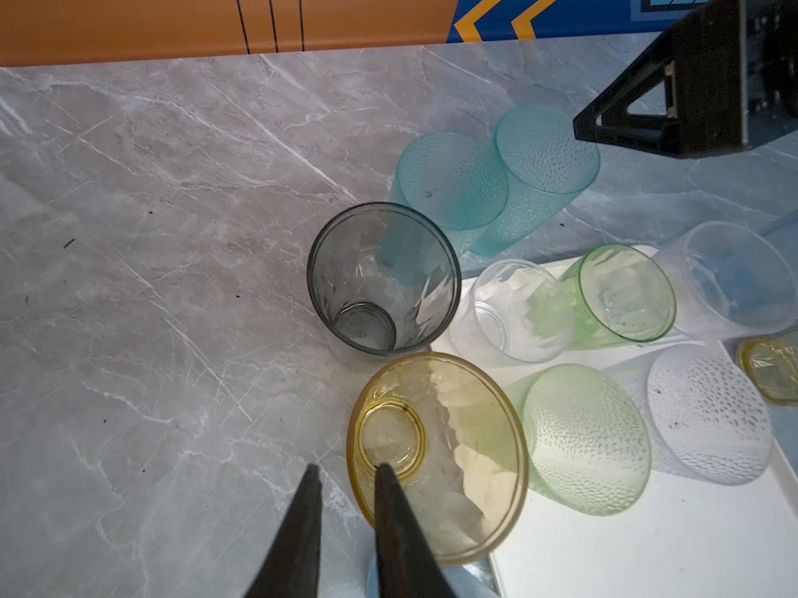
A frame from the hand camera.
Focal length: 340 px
* **the tray near <659, 544> from gripper fingertips:** 13 in.
